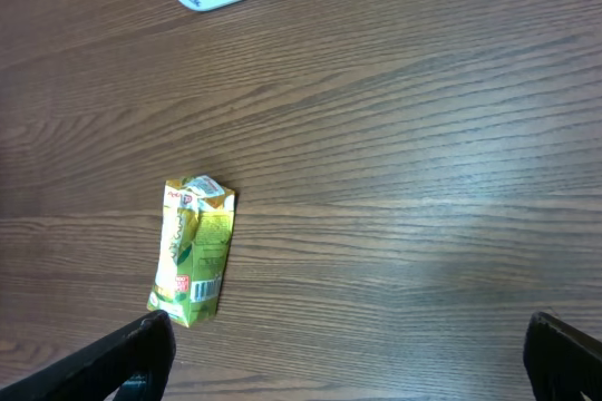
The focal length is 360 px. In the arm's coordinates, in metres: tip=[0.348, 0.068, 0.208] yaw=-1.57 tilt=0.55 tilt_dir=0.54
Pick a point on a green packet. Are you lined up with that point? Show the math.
Green packet: pixel (198, 201)
Spot straight below the gripper: (427, 249)
Offset right in the picture: about -0.203 m
Offset up in the picture: about 0.041 m
Picture right, in the arm's axes = (cos(yaw), sin(yaw)) = (cos(-1.57), sin(-1.57)) = (0.001, -1.000)
Picture up, in the arm's axes = (-sin(yaw), cos(yaw)) = (1.000, 0.001)
Move = offset right * picture right + offset up * picture up = -0.203 * (0.001, -1.000) + 0.041 * (1.000, 0.001) = (0.041, 0.203) m
Goal = tip + move = (0.348, 0.068) + (0.041, 0.203) = (0.389, 0.271) m
Length of the move = sqrt(0.041^2 + 0.203^2) = 0.207 m
Lined up (within 0.02 m)? 0.207 >= 0.02, so no
